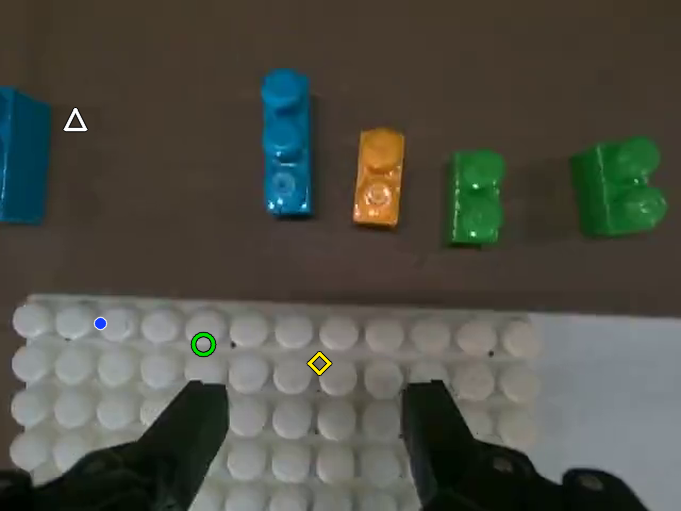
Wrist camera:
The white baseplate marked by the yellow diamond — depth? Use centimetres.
28.8

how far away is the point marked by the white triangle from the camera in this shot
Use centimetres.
32.6

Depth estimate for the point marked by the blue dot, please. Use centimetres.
28.9

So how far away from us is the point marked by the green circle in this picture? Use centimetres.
28.7

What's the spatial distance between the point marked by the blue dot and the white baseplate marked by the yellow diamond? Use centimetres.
15.7

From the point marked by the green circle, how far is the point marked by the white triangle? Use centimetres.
21.1

